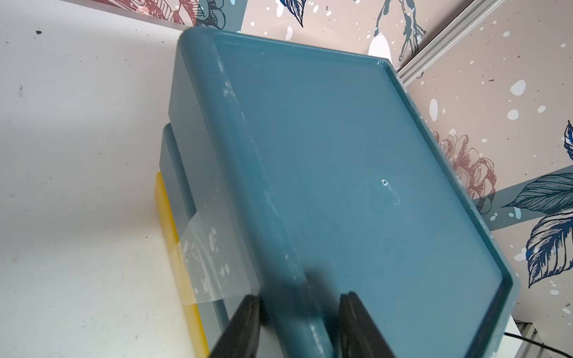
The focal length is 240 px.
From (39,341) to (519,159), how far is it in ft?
2.89

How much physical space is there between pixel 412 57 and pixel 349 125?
80.4 cm

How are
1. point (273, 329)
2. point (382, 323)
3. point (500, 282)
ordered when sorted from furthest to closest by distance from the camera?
point (500, 282) > point (382, 323) > point (273, 329)

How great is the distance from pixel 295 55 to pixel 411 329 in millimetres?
158

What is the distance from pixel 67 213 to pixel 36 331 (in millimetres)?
93

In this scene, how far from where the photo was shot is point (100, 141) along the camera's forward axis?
0.29m

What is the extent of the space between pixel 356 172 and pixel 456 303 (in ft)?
0.31

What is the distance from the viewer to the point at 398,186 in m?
0.15

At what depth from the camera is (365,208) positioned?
0.13 m

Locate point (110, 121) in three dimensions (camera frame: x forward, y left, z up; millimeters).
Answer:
(303, 214, 67)

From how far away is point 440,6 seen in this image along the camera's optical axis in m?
0.61

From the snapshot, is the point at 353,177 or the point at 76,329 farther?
the point at 76,329

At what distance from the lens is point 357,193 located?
13.2cm

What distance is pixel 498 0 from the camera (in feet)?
1.81

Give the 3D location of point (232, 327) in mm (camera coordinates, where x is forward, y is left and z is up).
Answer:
(77, 16, -43)

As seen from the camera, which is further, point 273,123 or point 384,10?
point 384,10

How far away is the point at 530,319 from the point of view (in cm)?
58.1

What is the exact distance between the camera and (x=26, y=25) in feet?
0.99

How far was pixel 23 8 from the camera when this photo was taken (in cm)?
30.7

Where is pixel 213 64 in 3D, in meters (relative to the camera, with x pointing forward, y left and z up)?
(0.108, 0.033, 0.049)

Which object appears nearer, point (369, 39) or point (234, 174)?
point (234, 174)

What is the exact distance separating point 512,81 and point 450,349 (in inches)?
28.46

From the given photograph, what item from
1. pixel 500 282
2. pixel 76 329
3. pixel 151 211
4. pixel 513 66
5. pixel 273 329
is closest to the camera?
pixel 273 329
